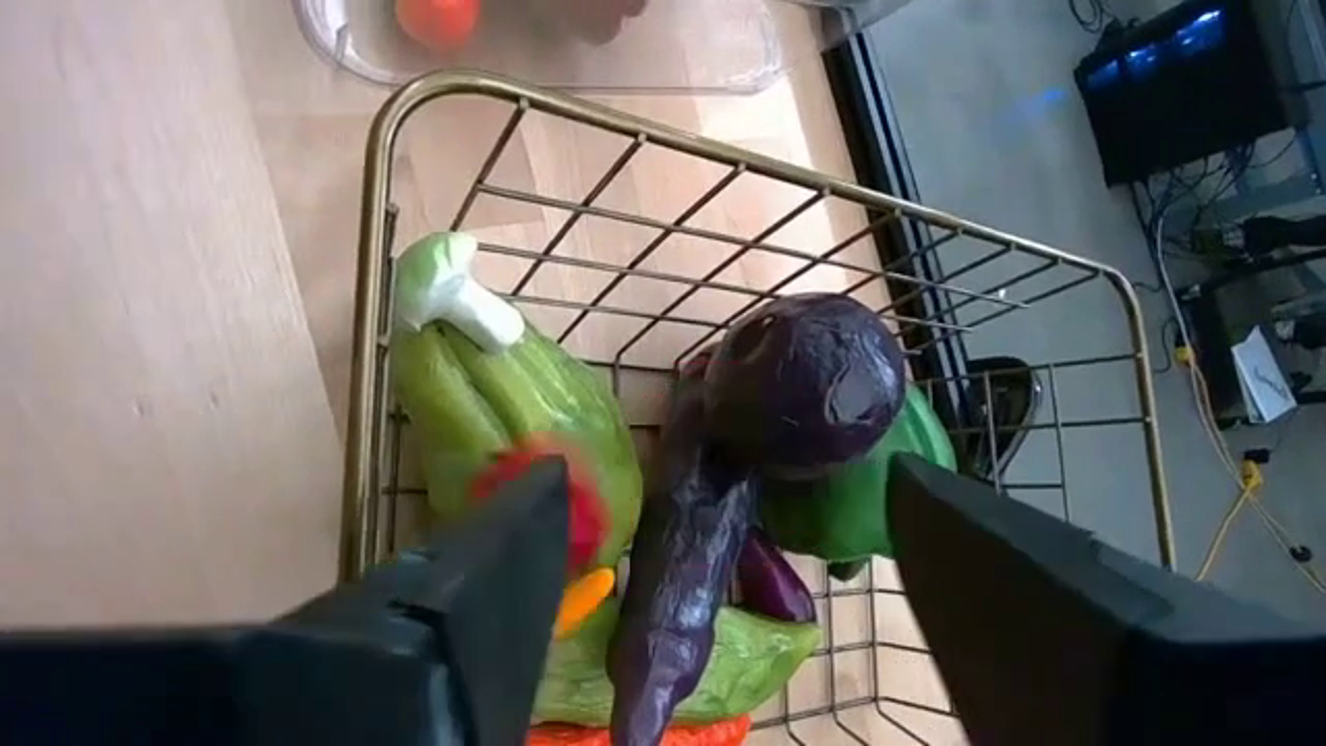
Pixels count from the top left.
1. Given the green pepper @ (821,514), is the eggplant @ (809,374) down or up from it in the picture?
Up
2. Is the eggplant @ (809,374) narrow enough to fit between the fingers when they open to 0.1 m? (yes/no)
Yes
